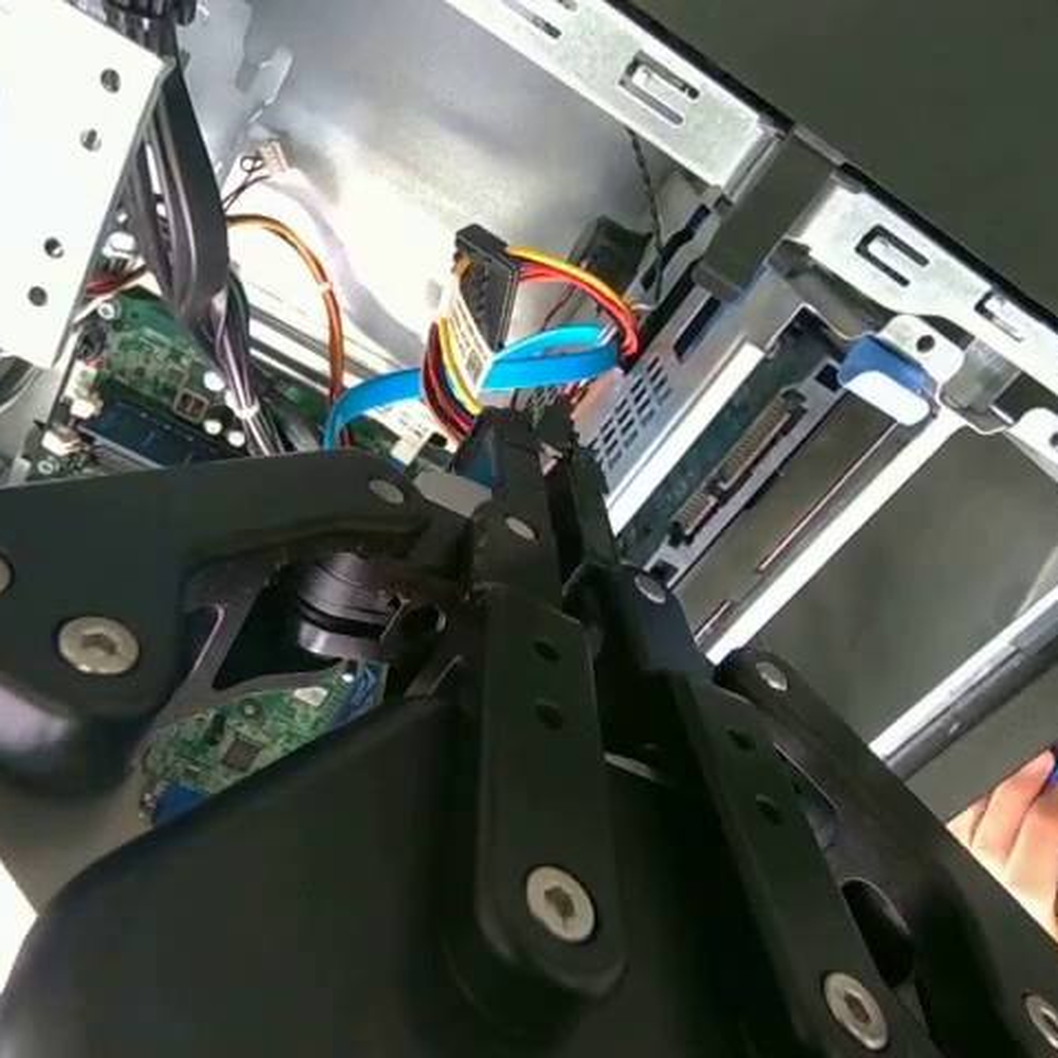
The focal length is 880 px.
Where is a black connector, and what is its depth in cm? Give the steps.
Location: (490, 276)
Edges: (461, 289), (516, 285)
Span in pixels = √((516 − 461)² + (289 − 285)²) = 55 px
True span ≈ 1.2 cm
Distance from the camera = focal length × true span / span in pixels = 880 × 1.2 / 55 = 19.2 cm
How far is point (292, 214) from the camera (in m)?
0.302
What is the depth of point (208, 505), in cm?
9.2
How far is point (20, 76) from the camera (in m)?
0.137
